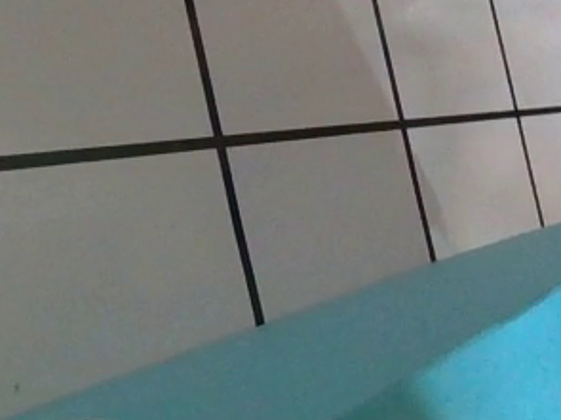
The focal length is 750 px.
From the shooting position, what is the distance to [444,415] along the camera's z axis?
9.6 cm

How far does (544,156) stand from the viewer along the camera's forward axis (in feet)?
1.305

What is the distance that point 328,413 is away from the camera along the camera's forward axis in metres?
0.089

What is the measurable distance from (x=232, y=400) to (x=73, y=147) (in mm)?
118

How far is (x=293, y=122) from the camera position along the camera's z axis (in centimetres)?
27.3

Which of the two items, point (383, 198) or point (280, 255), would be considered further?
point (383, 198)

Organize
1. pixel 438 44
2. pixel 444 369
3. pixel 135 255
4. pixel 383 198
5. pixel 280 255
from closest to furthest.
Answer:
pixel 444 369 → pixel 135 255 → pixel 280 255 → pixel 383 198 → pixel 438 44

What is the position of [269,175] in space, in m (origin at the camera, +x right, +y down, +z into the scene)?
(-0.004, -0.012, 0.260)

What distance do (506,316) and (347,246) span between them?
16.5 centimetres

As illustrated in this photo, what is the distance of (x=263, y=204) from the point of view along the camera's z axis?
0.842ft

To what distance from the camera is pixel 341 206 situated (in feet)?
0.927

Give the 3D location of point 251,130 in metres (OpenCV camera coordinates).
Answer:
(-0.009, -0.027, 0.258)

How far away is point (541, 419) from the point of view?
11.0 centimetres

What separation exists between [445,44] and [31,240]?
0.224 meters

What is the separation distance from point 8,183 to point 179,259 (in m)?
0.055

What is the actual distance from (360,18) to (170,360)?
165 mm

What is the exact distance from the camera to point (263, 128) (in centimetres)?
26.3

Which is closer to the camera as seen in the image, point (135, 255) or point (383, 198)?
point (135, 255)

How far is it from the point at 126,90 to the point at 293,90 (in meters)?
0.070

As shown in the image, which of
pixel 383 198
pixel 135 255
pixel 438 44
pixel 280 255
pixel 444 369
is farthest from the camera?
pixel 438 44

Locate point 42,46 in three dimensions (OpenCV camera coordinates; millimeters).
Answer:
(-65, -45, 212)

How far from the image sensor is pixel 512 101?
0.383 m

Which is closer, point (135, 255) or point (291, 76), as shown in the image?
point (135, 255)
